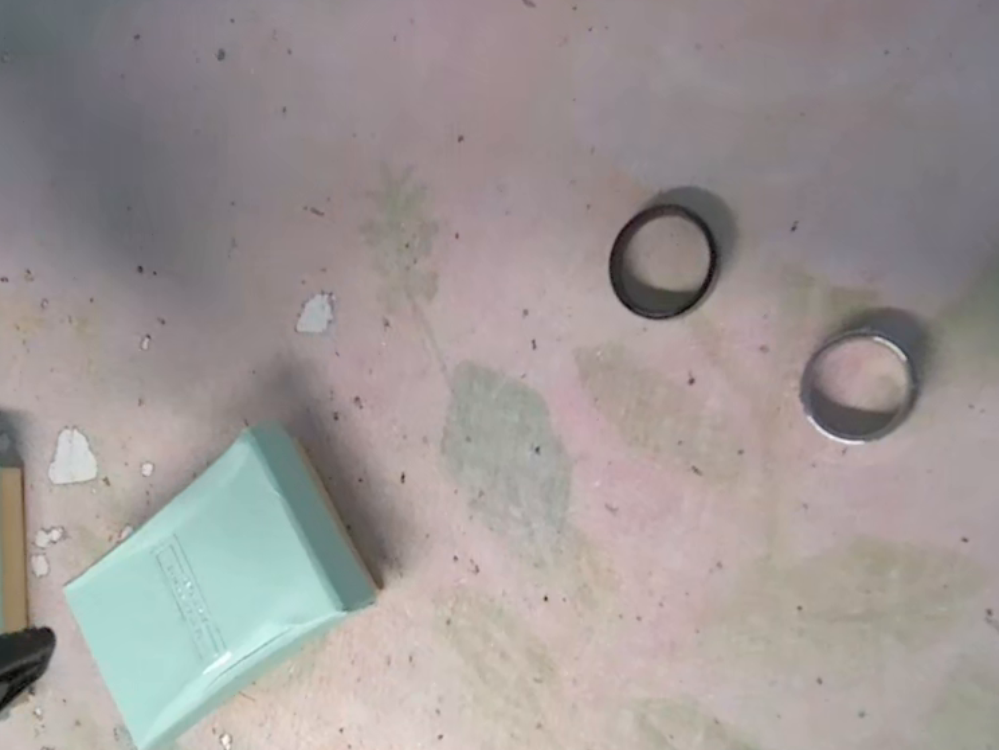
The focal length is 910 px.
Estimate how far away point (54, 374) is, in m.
0.297
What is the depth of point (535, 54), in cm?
21.8
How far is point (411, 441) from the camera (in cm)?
24.1
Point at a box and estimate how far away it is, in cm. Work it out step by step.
Position in the image: (236, 574)
Edge pixels: (160, 512), (266, 667)
Apparent size = sqrt((266 - 160)^2 + (667 - 512)^2) = 188 px
True size ≈ 4.8 cm
Depth = focal length * true size / apparent size = 910 * 4.8 / 188 = 23.2 cm
